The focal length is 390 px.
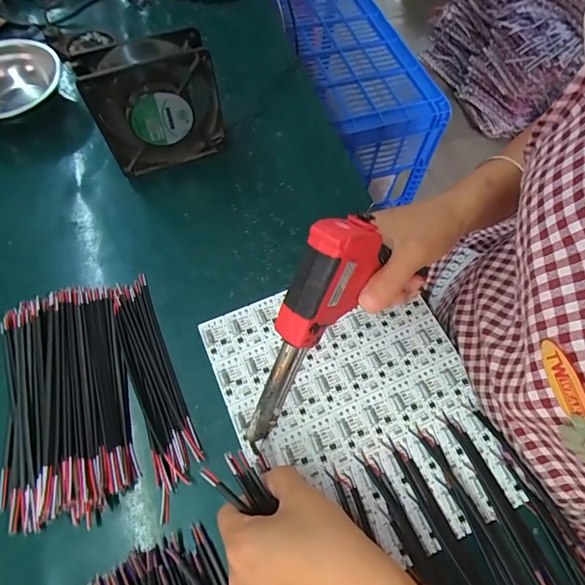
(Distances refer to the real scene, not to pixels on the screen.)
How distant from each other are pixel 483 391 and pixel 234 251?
260 millimetres

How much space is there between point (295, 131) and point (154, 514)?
1.350 ft

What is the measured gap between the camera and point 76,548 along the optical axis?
0.951 feet

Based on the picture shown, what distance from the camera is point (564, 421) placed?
206mm

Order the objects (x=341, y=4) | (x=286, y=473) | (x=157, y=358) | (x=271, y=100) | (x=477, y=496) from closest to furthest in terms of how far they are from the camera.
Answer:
(x=286, y=473) → (x=477, y=496) → (x=157, y=358) → (x=271, y=100) → (x=341, y=4)

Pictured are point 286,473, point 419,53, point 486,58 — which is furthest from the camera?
point 419,53

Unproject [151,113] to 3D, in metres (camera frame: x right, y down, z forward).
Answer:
(-0.135, -0.170, 0.376)

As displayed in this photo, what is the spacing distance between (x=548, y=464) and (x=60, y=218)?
1.515 ft

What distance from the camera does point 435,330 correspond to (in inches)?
14.28

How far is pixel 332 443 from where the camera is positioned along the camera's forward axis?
322 millimetres

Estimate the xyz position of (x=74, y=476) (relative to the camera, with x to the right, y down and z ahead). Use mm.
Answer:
(-158, 133, 286)

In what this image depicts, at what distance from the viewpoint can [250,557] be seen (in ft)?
0.743

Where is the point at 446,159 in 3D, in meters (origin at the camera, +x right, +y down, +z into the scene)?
(0.585, -0.502, 1.492)

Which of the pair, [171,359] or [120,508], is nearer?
[120,508]

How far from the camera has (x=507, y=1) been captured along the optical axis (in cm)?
128.9

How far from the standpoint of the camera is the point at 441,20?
152.4cm

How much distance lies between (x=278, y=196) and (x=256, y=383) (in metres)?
0.205

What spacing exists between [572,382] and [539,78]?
1432mm

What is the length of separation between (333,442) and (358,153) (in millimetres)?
729

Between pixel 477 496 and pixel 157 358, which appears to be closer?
pixel 477 496

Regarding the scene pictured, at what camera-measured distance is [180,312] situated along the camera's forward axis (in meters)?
0.372

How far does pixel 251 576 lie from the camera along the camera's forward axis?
8.89 inches

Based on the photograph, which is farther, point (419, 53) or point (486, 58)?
point (419, 53)
